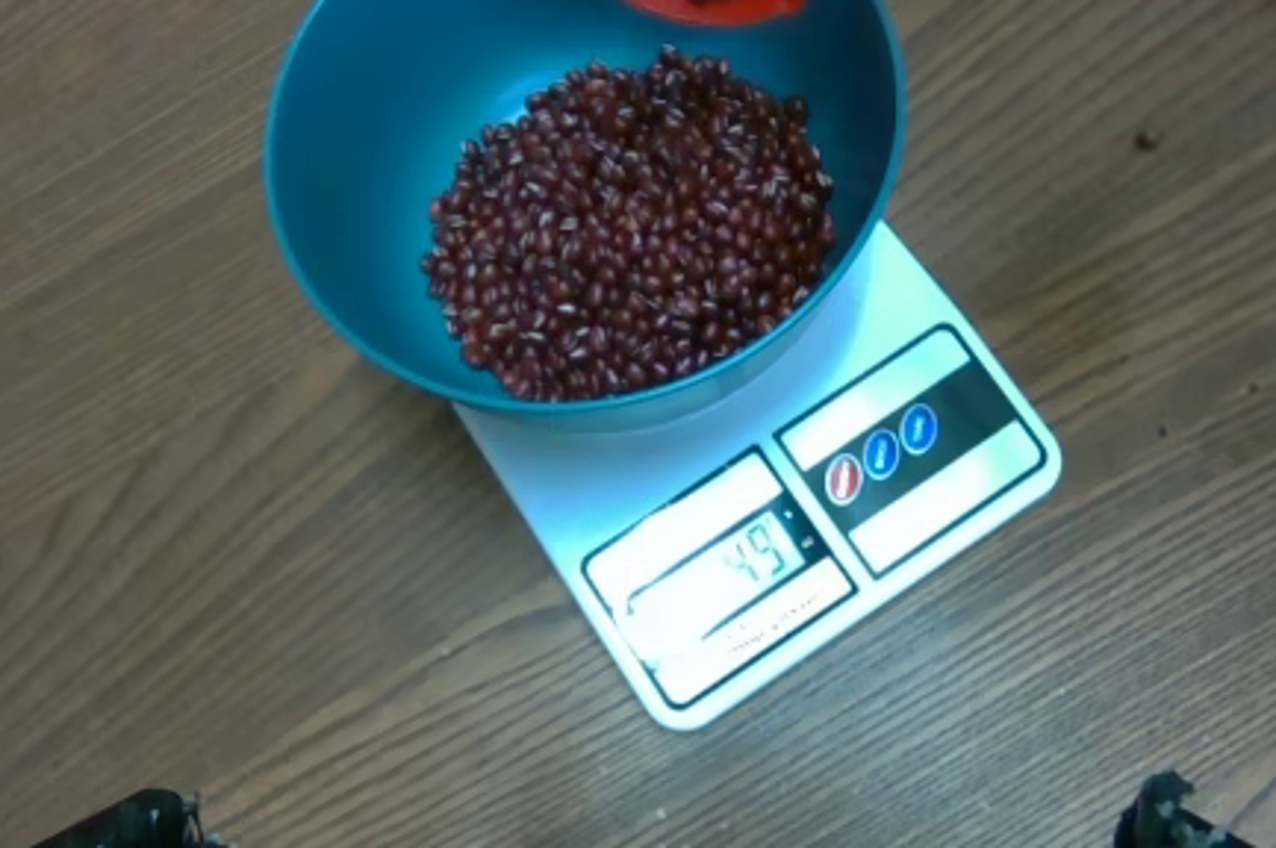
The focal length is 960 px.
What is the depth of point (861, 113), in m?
0.263
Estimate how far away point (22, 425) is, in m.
0.358
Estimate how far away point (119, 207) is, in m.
0.381
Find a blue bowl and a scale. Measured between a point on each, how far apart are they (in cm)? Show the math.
Blue bowl: pixel (425, 51), depth: about 29.5 cm
Scale: pixel (735, 522), depth: about 29.9 cm
Difference in the image plane: about 17.4 cm
Depth difference = 29.9 - 29.5 = 0.4 cm
Straight-line distance = sqrt(difference in the image plane^2 + depth difference^2) = sqrt(17.4^2 + 0.4^2) = 17.4 cm
